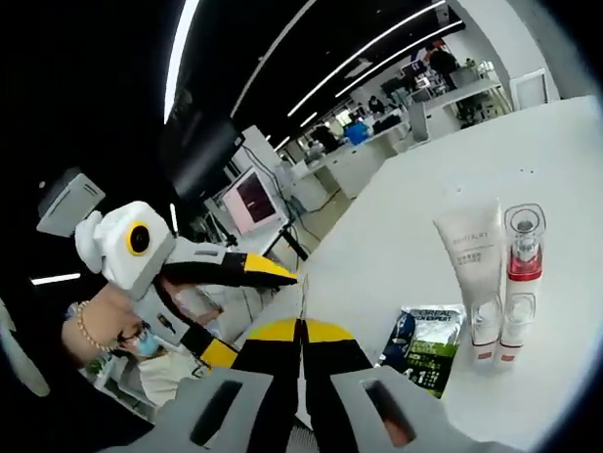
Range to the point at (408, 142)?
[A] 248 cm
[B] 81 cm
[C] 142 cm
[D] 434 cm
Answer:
[A]
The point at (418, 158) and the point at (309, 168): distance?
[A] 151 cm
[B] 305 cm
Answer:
[B]
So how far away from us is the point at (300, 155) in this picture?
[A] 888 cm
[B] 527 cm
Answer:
[B]
